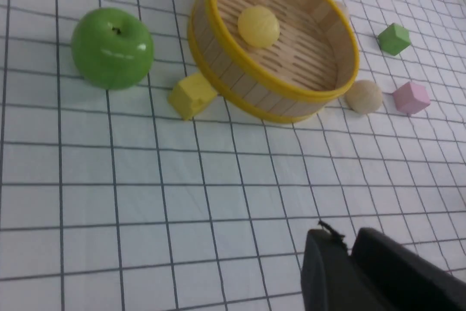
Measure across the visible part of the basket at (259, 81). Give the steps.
Real size ≈ 20.8 cm
Opposite edges: (195, 61), (359, 61)
Apparent size = 359 - 195 = 164 px
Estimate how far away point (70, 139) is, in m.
0.36
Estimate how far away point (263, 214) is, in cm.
42.2
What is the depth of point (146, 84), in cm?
42.6
